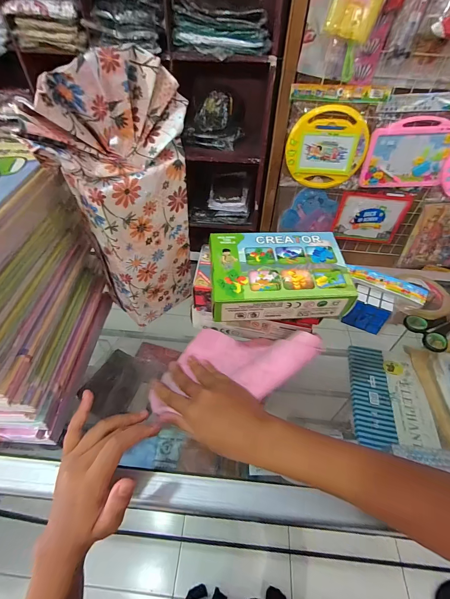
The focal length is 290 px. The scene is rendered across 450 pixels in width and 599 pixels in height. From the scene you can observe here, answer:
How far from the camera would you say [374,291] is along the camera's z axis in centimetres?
41.9

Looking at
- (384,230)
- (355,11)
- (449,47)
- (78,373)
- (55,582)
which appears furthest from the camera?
(384,230)

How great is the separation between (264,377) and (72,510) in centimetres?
21.1

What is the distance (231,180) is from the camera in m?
1.453

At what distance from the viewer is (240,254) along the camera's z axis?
320mm

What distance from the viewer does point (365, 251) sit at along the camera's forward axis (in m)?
1.408

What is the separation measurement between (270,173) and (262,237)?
0.985m

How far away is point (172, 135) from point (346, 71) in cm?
89.8

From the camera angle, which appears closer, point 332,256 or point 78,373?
point 332,256

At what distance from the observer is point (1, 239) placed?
22.5cm

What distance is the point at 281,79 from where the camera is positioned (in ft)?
3.173

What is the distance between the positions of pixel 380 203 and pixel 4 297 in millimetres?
1332

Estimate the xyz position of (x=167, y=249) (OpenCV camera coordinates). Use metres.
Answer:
(-0.071, -0.061, 0.355)

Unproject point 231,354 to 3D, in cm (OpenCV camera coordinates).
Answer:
(0.9, 7.2, 38.2)

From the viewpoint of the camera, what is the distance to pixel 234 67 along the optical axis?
1.162m

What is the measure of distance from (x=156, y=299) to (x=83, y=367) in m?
0.127

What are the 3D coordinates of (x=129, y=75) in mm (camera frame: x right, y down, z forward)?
(-82, -194, 250)

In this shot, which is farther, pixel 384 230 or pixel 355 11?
pixel 384 230

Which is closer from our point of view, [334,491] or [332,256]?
[334,491]

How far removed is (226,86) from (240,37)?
0.324m

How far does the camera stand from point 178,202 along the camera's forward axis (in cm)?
32.1

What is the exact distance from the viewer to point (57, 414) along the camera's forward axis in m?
0.317

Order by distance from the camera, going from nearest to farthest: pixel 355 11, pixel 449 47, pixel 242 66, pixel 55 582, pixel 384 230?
pixel 55 582, pixel 355 11, pixel 449 47, pixel 242 66, pixel 384 230
